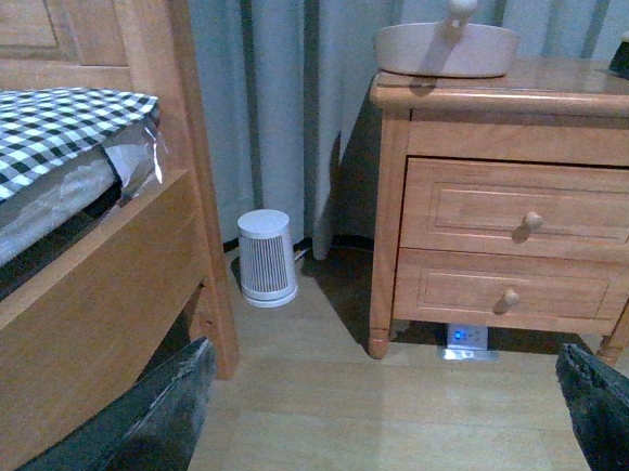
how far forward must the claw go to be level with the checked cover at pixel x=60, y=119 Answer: Something like 34.5 cm.
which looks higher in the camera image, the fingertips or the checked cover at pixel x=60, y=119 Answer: The checked cover at pixel x=60, y=119 is higher in the camera image.
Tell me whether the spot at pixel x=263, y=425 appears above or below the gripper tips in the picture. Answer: The spot at pixel x=263, y=425 appears below the gripper tips in the picture.
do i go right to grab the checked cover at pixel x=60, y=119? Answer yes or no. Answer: no
